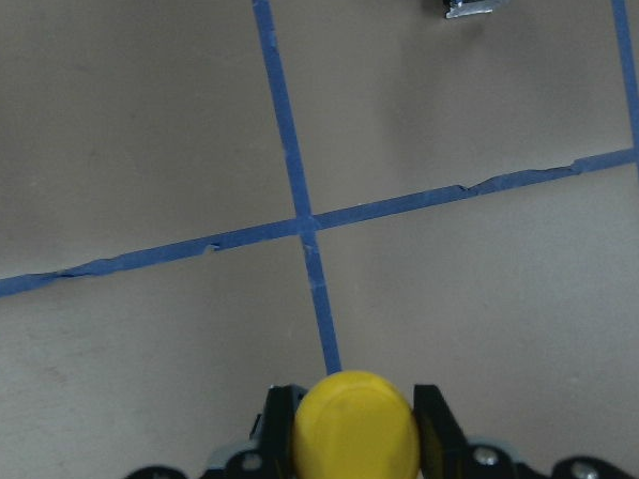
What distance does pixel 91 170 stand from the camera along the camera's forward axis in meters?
0.287

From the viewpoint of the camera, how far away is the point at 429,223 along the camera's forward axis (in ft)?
1.055

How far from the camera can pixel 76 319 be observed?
0.962ft

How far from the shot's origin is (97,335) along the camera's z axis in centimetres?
29.6

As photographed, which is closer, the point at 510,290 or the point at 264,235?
the point at 264,235

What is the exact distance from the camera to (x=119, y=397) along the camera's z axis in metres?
0.301

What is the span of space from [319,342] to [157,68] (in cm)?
19.3

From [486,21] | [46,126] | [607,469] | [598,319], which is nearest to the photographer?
[607,469]

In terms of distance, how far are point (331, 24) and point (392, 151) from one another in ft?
0.283

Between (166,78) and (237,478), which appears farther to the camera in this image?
(166,78)

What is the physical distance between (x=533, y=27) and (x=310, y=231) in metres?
0.198

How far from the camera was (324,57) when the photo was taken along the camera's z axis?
0.991 ft

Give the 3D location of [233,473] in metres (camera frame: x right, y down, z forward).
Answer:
(-0.019, 0.051, 0.109)

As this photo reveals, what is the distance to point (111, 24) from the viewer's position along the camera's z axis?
282mm

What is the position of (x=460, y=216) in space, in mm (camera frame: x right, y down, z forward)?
(93, -15, 324)

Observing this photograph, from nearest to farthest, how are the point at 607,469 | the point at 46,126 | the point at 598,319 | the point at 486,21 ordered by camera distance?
1. the point at 607,469
2. the point at 46,126
3. the point at 486,21
4. the point at 598,319

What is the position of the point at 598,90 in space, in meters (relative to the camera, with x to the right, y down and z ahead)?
(0.188, -0.101, 0.332)

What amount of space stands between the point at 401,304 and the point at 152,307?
0.156 metres

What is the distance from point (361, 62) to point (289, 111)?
55 mm

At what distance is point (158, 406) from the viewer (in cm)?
30.5

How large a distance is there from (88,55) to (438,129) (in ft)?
0.704

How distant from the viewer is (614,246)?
1.126ft
